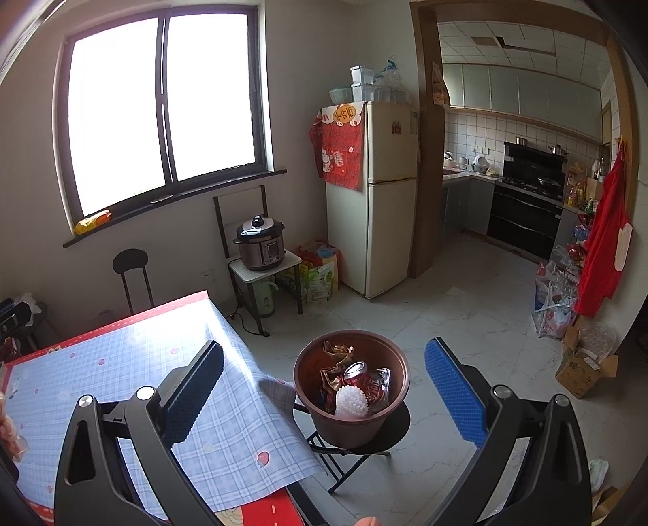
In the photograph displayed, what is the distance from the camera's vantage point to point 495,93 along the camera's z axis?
73.92 inches

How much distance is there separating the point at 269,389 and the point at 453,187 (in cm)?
264.3

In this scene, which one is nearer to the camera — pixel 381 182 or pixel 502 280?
pixel 381 182

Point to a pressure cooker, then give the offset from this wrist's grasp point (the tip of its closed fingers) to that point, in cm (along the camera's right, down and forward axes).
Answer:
[261,243], offset (-33.4, -17.9, 120.7)

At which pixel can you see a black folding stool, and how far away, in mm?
[395,431], 591 mm

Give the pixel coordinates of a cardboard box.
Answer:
(587,368)

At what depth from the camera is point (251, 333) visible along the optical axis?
158.5 centimetres

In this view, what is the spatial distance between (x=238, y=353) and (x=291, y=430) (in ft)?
0.697

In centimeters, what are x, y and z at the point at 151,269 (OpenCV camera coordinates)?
(-107.6, 0.0, 130.2)

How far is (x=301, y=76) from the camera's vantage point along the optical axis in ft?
4.609

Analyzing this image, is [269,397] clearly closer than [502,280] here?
Yes

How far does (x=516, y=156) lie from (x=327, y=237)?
2.641 metres

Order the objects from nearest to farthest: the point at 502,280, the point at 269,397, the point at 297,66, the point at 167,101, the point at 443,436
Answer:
the point at 269,397, the point at 443,436, the point at 167,101, the point at 297,66, the point at 502,280

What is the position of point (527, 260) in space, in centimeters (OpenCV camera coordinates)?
(239.8, -10.0, 220.2)

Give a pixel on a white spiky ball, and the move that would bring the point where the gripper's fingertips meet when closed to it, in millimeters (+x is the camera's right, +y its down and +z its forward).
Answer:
(350, 401), offset (53, 215, 298)

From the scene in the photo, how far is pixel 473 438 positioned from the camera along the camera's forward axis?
62 mm

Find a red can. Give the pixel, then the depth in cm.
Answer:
(365,378), 51.3 cm

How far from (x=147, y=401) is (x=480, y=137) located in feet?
12.535

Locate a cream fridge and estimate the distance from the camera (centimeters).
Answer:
(373, 194), 142.1 centimeters

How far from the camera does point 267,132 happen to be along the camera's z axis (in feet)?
4.920

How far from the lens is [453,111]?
8.838ft

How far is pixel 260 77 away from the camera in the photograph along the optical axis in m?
1.325

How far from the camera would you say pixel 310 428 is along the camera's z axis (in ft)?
3.227
